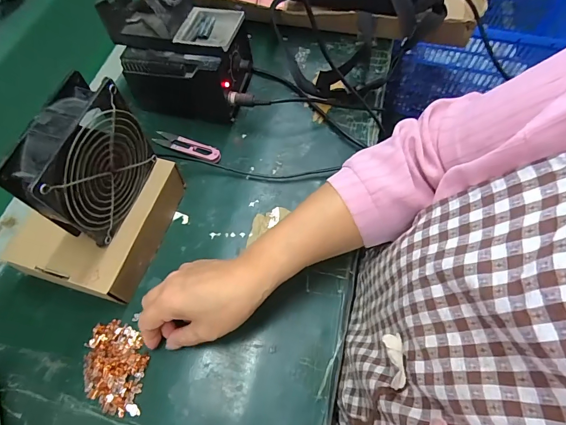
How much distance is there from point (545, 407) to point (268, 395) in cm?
23.0

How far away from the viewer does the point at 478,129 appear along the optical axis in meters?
0.275

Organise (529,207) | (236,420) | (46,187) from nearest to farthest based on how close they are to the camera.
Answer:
1. (529,207)
2. (46,187)
3. (236,420)

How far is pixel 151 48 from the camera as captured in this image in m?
0.437

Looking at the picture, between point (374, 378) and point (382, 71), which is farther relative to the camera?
point (382, 71)

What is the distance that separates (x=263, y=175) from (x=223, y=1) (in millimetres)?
306

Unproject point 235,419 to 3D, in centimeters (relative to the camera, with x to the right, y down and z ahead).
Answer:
(-4.5, 19.5, 32.3)

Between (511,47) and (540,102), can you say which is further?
(511,47)

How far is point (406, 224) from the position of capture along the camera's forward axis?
0.353m

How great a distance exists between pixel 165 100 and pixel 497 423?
48.4cm

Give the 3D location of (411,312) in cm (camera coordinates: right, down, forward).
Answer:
(9.3, 7.3, 25.6)

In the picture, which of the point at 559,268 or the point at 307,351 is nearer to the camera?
the point at 559,268

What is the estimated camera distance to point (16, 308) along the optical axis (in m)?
0.371

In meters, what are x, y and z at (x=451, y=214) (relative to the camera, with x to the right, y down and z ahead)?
(0.118, 0.001, 0.252)

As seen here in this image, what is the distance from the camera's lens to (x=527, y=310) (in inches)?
6.98

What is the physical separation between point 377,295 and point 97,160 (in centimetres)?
28.7

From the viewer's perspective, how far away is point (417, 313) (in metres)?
0.251

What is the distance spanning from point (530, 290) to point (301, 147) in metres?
0.338

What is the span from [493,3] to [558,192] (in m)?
1.512

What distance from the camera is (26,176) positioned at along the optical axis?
27.0 cm

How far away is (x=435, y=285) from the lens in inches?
9.44

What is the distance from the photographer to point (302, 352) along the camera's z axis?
35.5 cm

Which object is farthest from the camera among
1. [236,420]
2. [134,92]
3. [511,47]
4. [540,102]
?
[511,47]
